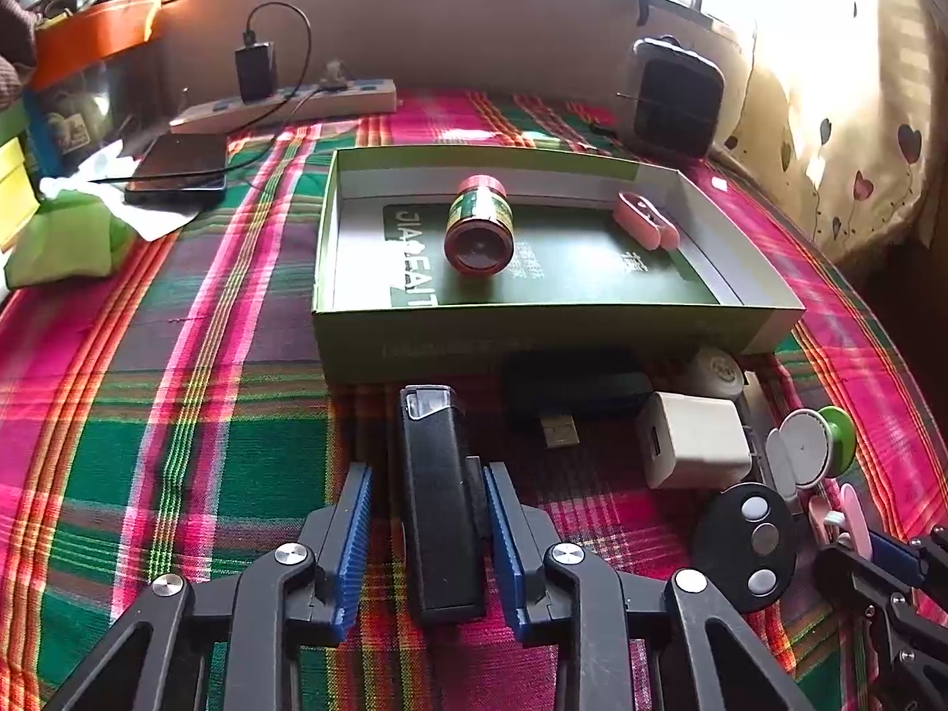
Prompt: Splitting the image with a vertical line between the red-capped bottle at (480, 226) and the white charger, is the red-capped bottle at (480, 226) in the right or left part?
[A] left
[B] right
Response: A

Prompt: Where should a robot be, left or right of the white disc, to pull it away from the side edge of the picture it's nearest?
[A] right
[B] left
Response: B

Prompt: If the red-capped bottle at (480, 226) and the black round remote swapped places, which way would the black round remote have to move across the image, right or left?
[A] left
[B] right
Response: A

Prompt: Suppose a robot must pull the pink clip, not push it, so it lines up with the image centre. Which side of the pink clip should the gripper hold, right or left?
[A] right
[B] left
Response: B

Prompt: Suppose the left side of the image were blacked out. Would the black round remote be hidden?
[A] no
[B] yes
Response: A

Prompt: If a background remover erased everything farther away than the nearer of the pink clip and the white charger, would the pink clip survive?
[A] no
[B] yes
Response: A

